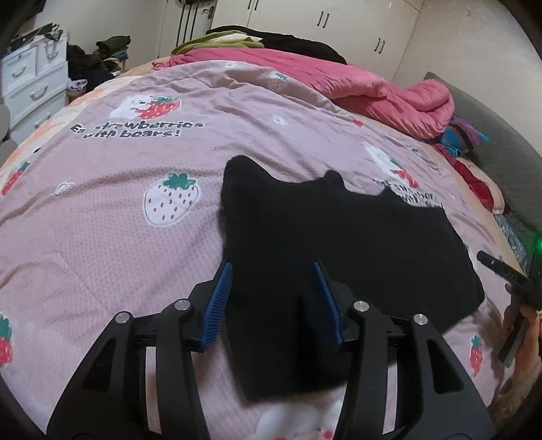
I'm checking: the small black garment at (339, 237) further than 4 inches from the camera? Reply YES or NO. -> YES
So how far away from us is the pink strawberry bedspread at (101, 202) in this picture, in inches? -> 6.6 inches or so.
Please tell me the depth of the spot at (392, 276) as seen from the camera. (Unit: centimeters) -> Looks like 18.9 centimeters.
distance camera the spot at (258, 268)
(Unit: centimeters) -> I'd estimate 15.5 centimeters.
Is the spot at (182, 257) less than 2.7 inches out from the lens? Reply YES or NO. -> NO
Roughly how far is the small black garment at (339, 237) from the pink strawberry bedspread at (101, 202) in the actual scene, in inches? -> Best guess: 10.0 inches.
